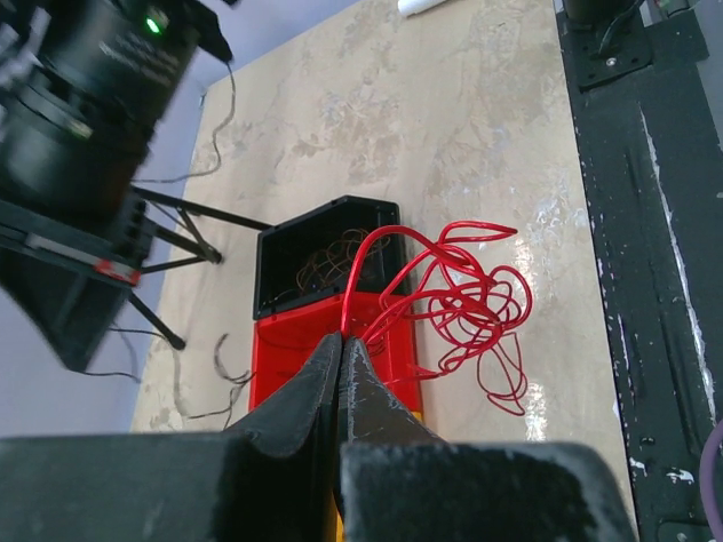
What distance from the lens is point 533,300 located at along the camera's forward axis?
1.421 ft

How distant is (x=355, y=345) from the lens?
0.438ft

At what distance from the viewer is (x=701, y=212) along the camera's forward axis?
37.2 cm

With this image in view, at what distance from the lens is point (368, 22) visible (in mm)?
741

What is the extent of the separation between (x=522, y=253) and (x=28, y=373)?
2.315ft

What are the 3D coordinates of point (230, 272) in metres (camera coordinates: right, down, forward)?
(-0.208, 0.003, 0.711)

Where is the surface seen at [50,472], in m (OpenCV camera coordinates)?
(-0.023, 0.015, 0.032)

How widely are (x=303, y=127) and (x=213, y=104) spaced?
0.323m

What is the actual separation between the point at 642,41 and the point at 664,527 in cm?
44.7

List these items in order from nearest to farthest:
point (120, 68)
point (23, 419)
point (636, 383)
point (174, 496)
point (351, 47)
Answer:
1. point (174, 496)
2. point (120, 68)
3. point (636, 383)
4. point (23, 419)
5. point (351, 47)

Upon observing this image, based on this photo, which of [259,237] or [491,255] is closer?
[491,255]

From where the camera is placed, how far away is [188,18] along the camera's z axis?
0.197 metres

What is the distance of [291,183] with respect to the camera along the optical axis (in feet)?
2.311

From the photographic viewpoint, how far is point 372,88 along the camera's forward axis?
0.676 m

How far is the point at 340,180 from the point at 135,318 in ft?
1.491

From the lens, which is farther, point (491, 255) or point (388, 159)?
point (388, 159)

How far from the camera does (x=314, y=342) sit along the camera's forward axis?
55.4 cm

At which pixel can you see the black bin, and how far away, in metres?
[326,255], 0.590 metres

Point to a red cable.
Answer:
(350,284)
